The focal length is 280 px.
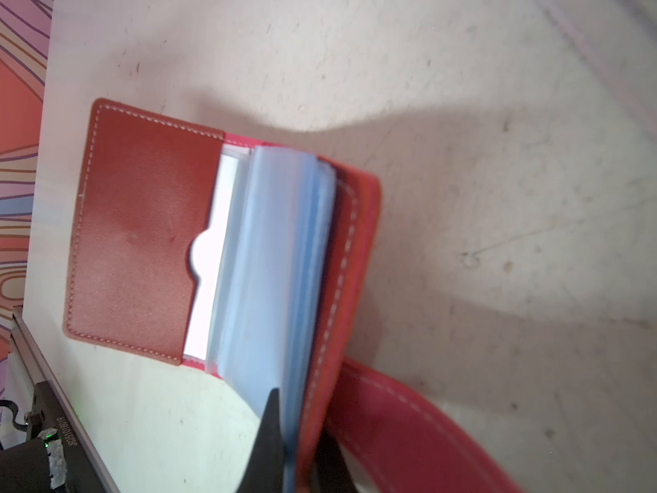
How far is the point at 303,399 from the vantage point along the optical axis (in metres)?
0.07

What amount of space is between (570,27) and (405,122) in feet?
0.13

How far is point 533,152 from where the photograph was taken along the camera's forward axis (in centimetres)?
7.9

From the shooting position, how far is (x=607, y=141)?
0.07 metres

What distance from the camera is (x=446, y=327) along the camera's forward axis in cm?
8.7

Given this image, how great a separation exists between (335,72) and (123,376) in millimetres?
231

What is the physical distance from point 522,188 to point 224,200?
0.10 m

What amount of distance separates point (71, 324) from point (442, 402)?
0.15m

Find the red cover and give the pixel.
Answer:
[354, 256]

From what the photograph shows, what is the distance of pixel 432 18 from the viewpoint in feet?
0.30

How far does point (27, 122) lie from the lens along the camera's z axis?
357mm

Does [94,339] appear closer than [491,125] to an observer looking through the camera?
No

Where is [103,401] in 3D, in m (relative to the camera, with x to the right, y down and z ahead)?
(-0.184, 0.119, 0.200)

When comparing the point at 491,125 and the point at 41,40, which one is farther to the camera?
the point at 41,40

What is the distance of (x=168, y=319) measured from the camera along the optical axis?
115 millimetres

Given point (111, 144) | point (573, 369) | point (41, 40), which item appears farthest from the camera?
point (41, 40)

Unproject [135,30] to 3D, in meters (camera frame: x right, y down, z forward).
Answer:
(-0.154, -0.161, 0.197)

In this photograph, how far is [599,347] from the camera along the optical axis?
0.238ft
